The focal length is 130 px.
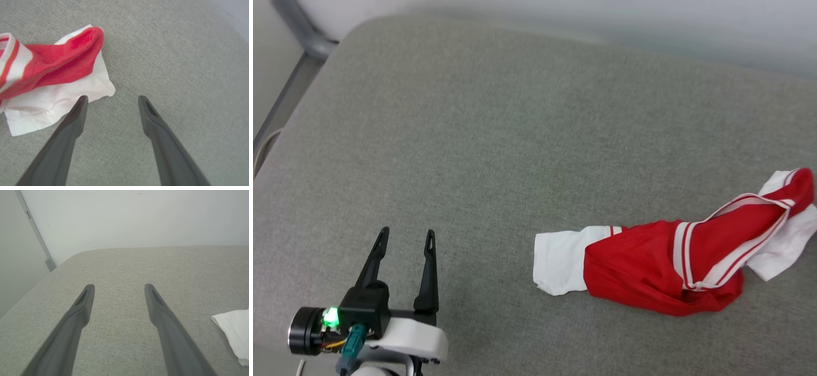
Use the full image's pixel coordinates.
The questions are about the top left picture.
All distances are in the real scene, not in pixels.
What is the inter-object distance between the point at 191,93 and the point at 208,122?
2.17 inches

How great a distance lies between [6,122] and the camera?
0.406 ft

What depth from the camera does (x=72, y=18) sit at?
138 mm

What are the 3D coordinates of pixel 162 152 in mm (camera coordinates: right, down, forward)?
(20, 30, 67)

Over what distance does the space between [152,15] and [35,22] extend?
5.66 inches

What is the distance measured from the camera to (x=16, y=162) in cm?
13.1

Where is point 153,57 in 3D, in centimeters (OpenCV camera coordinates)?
(3.7, -4.7, 17.0)

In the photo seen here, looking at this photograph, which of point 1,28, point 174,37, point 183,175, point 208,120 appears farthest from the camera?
point 208,120

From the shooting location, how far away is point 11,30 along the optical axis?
0.120 meters

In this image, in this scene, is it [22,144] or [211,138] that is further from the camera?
[211,138]

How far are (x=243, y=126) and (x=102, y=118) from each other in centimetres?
24.8

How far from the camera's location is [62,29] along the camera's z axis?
135 millimetres

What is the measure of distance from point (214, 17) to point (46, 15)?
0.248 m

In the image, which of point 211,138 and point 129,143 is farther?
point 211,138

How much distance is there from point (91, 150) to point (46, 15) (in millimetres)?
166

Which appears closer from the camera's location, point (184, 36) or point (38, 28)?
point (38, 28)

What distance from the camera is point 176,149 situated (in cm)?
6.5

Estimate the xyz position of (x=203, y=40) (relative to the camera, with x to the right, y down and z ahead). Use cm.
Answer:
(11.9, -8.1, 19.9)

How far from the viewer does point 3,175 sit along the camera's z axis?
0.426 ft

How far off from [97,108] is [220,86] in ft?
0.632

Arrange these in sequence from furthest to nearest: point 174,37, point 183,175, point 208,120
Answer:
point 208,120 → point 174,37 → point 183,175

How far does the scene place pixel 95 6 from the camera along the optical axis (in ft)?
0.480

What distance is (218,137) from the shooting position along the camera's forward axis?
0.698ft
